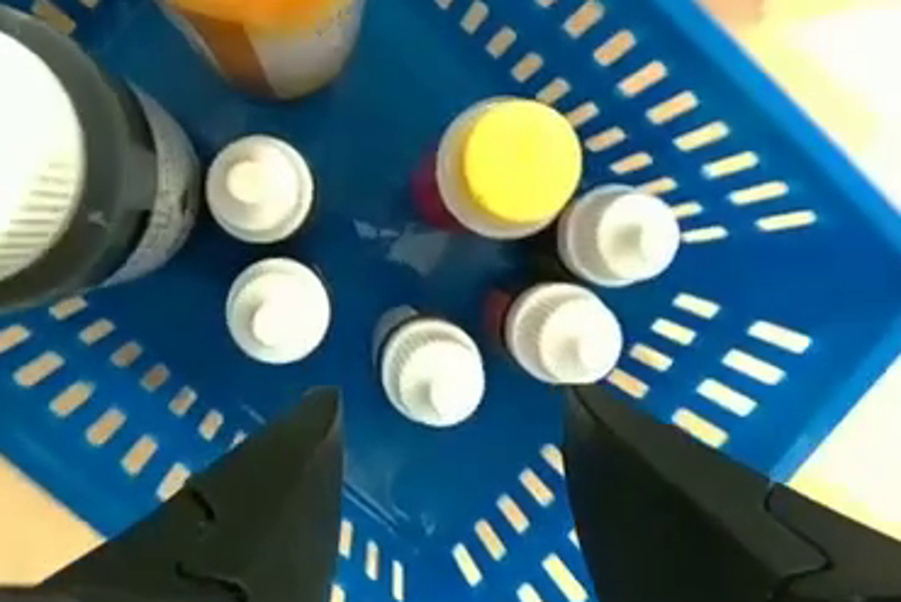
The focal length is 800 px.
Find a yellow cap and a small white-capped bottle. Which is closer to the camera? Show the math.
Yellow cap: pixel (522, 152), depth ~ 10.3 cm
Small white-capped bottle: pixel (278, 301), depth ~ 12.5 cm
Compare the depths: 10.3 < 12.5
Closer to the camera: yellow cap
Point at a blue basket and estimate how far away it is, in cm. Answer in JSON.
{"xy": [527, 6], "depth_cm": 13.5}
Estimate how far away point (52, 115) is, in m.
0.075
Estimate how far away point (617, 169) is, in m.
0.161
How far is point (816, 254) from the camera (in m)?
0.132
